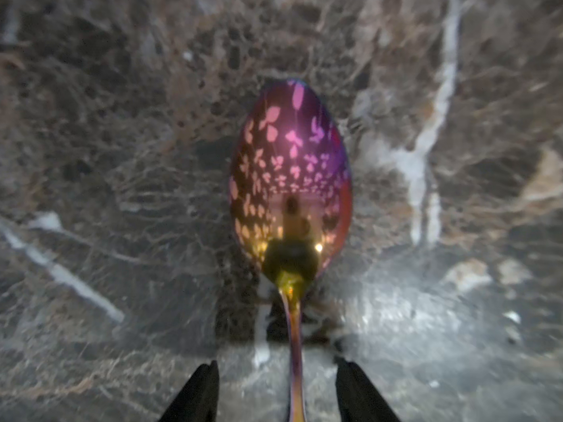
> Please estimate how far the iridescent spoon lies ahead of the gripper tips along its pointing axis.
I'd say 0.008 meters.
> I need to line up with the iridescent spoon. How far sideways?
0.005 meters to the right.
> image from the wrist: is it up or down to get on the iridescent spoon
That's a move up.
